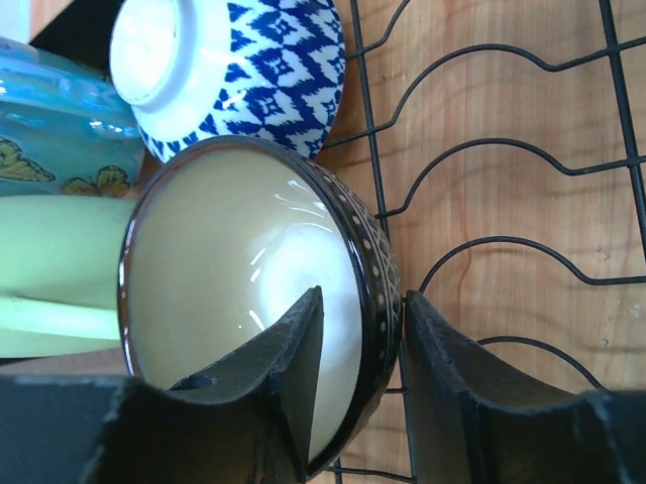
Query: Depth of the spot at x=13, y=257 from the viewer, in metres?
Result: Roughly 0.189 metres
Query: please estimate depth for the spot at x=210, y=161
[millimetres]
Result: Roughly 156 millimetres
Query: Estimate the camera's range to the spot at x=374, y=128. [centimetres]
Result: Roughly 17.8 centimetres
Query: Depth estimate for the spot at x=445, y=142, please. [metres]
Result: Roughly 0.185 metres
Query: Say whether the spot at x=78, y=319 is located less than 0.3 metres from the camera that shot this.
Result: Yes
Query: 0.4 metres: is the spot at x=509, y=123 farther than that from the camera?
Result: No
